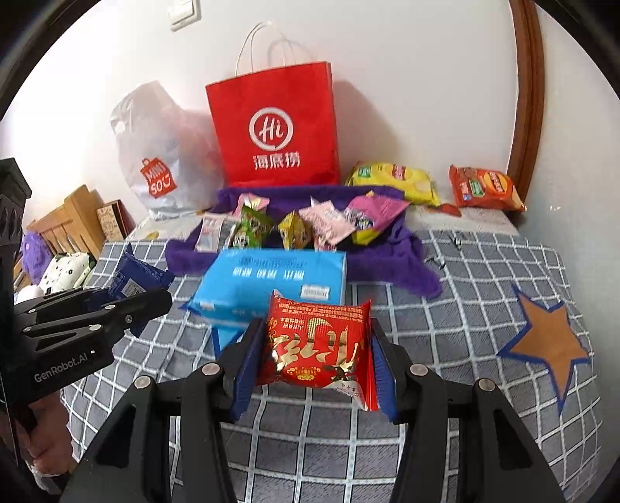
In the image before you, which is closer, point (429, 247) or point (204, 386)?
point (204, 386)

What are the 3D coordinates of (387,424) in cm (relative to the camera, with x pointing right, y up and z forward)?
(6.4, -14.2, 16.9)

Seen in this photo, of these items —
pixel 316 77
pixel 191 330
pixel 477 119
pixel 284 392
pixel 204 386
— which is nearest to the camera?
pixel 204 386

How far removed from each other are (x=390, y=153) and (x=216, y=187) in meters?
0.399

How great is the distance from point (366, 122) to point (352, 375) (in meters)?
0.514

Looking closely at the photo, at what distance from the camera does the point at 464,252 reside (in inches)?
12.51

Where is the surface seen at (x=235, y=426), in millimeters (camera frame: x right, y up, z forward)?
(-73, -150, 173)

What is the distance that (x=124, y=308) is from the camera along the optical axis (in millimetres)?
103

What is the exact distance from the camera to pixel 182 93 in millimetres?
407

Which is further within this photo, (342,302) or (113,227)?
(113,227)

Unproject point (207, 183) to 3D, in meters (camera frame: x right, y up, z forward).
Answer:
(-0.233, 0.174, 0.460)

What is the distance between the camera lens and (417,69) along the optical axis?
1.127ft

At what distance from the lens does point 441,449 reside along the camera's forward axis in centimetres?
4.0

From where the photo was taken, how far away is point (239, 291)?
0.754 feet

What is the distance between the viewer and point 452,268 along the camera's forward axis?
0.294 meters

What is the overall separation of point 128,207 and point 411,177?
930 mm

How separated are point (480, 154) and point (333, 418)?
62.0cm

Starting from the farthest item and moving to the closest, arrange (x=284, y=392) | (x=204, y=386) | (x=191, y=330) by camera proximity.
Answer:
(x=191, y=330) → (x=284, y=392) → (x=204, y=386)

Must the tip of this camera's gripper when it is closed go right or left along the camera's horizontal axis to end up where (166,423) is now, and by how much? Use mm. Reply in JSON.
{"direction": "left", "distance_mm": 54}

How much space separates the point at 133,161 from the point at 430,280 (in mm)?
613

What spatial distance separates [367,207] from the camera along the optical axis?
0.323m

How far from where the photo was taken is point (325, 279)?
0.231 meters

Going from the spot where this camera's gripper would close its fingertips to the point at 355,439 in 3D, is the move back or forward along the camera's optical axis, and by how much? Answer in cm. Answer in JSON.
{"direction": "forward", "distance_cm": 3.2}

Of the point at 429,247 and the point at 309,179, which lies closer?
the point at 429,247

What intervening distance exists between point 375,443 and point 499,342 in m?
0.180

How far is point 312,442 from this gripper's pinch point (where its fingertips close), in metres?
0.121

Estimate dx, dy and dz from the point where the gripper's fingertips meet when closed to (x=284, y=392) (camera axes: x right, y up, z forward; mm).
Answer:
(-31, -88, 75)
